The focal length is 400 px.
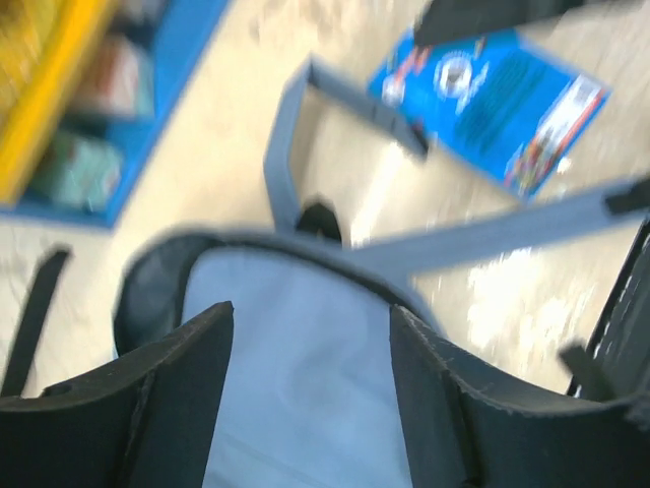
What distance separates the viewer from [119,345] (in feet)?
1.118

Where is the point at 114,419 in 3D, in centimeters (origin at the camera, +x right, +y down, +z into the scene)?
(-3.7, 2.9, 6.6)

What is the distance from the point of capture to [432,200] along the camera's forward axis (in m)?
0.407

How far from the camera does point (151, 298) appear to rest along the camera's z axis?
13.22 inches

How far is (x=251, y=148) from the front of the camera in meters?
0.443

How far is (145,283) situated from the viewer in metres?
0.334

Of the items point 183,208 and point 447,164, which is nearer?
point 447,164

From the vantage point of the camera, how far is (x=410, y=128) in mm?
387

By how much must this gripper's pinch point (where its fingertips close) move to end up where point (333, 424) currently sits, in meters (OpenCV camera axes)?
(0.010, 0.107, 0.145)

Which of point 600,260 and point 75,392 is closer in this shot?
point 75,392

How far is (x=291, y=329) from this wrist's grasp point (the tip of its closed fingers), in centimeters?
16.0

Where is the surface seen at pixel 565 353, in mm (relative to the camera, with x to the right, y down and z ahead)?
(225, 102, 377)

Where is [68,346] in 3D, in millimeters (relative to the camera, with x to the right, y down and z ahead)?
(-313, 117, 466)

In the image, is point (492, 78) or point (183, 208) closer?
point (492, 78)

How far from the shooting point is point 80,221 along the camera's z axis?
415mm

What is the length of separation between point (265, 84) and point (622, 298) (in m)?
0.426

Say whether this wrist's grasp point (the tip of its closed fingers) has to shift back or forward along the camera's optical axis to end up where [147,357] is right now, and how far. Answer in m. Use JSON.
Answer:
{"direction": "back", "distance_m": 0.057}

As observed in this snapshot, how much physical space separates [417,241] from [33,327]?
0.465 metres

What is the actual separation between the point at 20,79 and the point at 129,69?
4.26 inches

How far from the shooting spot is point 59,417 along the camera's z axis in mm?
53

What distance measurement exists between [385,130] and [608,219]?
231mm

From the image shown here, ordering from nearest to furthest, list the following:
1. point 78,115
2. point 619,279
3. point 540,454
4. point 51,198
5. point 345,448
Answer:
point 540,454
point 345,448
point 619,279
point 51,198
point 78,115

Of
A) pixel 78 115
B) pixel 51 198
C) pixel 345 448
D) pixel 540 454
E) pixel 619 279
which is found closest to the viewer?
pixel 540 454

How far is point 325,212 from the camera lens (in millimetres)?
383

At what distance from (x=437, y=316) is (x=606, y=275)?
0.165m

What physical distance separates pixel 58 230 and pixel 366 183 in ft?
1.238

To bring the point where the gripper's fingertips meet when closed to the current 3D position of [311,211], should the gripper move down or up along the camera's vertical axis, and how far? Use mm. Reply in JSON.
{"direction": "up", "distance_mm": 59}
